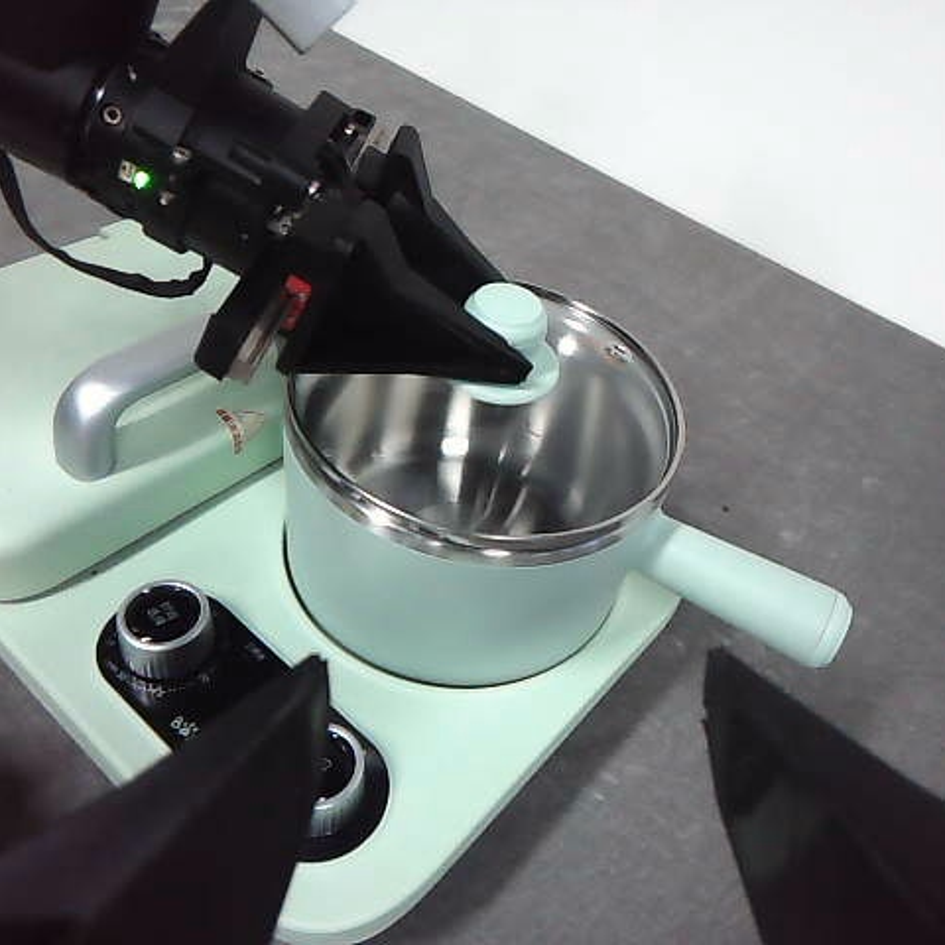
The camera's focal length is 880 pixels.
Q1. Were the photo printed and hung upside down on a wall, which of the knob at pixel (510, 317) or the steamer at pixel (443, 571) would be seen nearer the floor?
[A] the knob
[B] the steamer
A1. [A]

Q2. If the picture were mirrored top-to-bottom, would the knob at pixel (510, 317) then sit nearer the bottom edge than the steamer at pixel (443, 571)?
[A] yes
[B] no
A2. [A]

